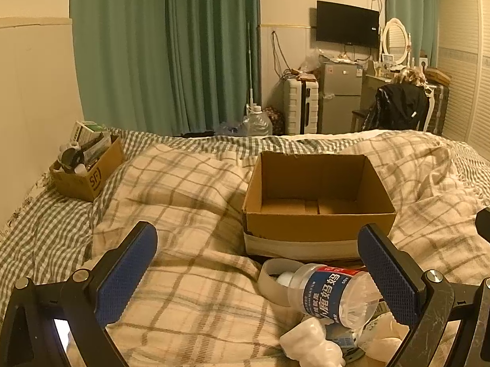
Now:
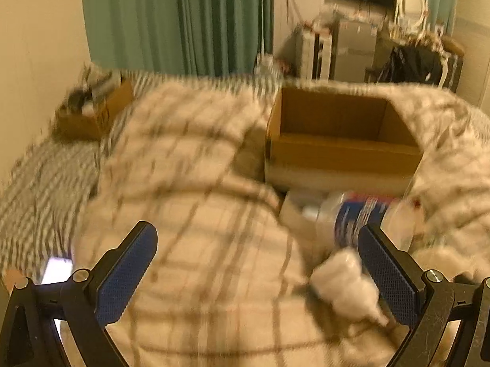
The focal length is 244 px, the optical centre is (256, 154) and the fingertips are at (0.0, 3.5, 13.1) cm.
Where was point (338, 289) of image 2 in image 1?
[303, 352]
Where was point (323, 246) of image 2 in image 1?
[296, 312]
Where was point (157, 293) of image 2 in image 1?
[146, 353]
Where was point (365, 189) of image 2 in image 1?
[340, 252]
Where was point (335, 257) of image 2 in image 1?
[301, 324]
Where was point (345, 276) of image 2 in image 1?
[309, 341]
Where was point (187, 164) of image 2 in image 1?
[172, 235]
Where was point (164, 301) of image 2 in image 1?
[152, 360]
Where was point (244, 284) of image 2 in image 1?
[220, 347]
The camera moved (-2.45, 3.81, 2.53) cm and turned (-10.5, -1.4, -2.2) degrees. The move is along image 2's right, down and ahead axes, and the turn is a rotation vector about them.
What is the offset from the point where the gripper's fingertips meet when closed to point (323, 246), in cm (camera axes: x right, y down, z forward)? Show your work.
Same point in image 1: (296, 312)
Lens distortion: significant, but it mostly cancels in the depth
Without the rotation = (296, 312) rotated by (10.5, 1.4, 2.2) degrees = (293, 256)
Shift in x = 293 - 323 = -30 px
Pixels from centre = 293 - 256 = 37 px
Depth = (focal length * move right - pixels from centre * move ahead) / shift = (244 * (-2.45) - 37 * 2.53) / (-30) = (-597.8 - 93.61) / (-30) = -691.41 / (-30) = 23.0 cm
Right of the camera: about 6.9 cm
Down from the camera: about 9.4 cm
From the fingertips = (right, down, depth) - fingertips = (6.9, 9.4, 23.0) - (0.0, 3.5, 13.1) = (6.9, 5.9, 9.9) cm
Is that point where the fingertips would close? no
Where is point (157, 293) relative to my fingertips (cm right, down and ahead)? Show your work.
Same point in image 1: (146, 353)
Lens distortion: too large to triangulate
Depth by eye: about 14.6 cm
Right of the camera: about -7.2 cm
Down from the camera: about 10.1 cm
From the fingertips = (right, down, depth) - fingertips = (-7.2, 10.1, 14.6) - (0.0, 3.5, 13.1) = (-7.2, 6.6, 1.5) cm
Is that point where the fingertips would close? no
